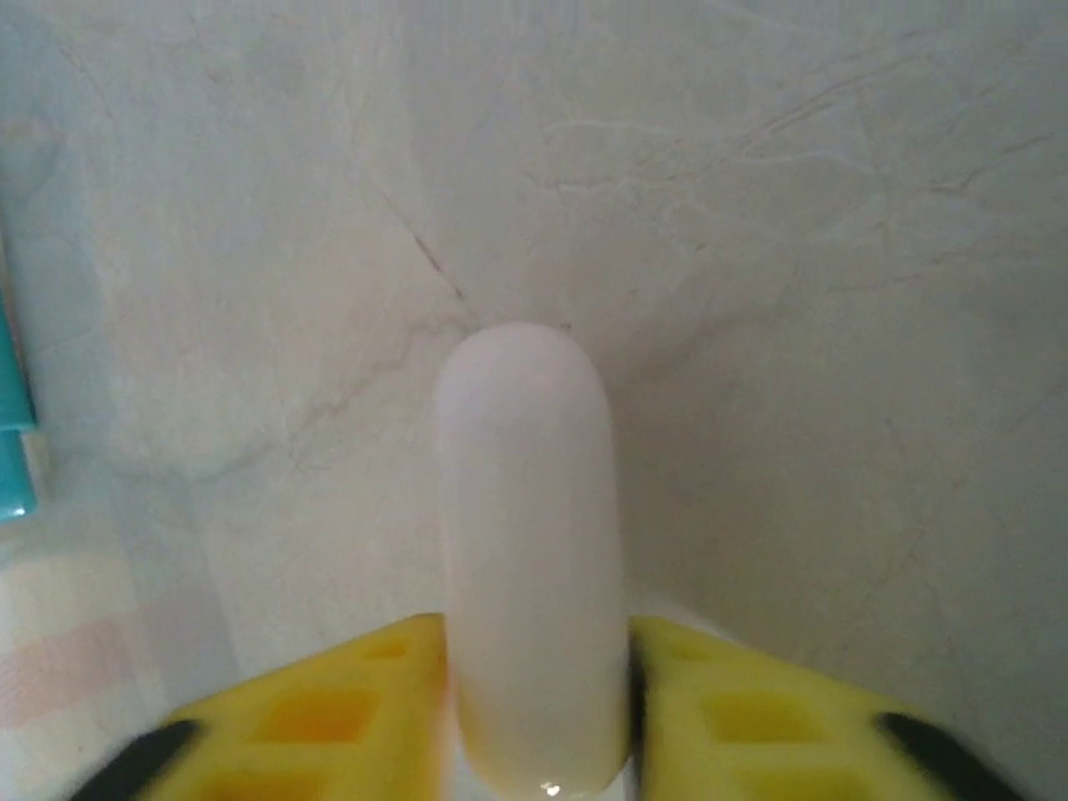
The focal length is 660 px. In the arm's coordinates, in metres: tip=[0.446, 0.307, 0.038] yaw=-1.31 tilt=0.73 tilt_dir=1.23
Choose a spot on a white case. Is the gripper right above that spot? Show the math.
White case: pixel (531, 533)
Spot straight below the gripper: (536, 650)
Offset right in the image ≈ 0.007 m
Offset up in the image ≈ 0.020 m
Image right, in the arm's axes = (cos(yaw), sin(yaw)) = (cos(-1.31), sin(-1.31)) = (0.258, -0.966)
Image up, in the arm's axes = (-sin(yaw), cos(yaw)) = (0.966, 0.258)
Move = offset right × image right + offset up × image up = 0.007 × (0.258, -0.966) + 0.020 × (0.966, 0.258) = (0.021, -0.002) m
Target = tip + move = (0.446, 0.307) + (0.021, -0.002) = (0.467, 0.305) m
Distance to move = √(0.021² + (-0.002)²) = 0.021 m
Lined up (within 0.02 m)? 0.021 ≥ 0.02, so no
